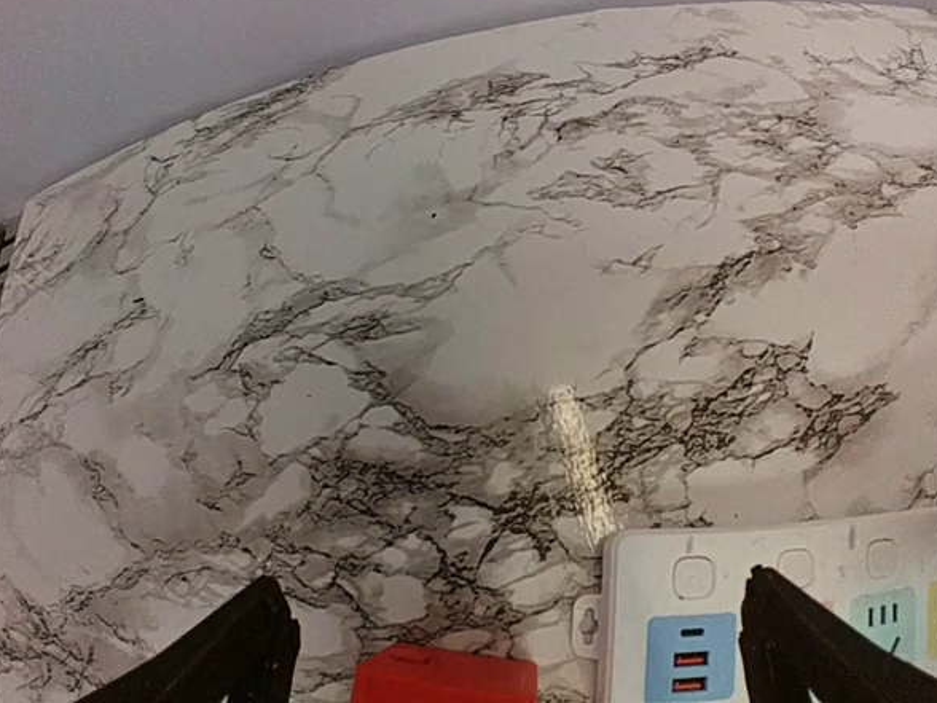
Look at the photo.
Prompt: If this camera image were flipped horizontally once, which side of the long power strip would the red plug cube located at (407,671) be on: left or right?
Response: right

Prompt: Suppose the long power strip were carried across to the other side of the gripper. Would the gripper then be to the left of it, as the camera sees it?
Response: no

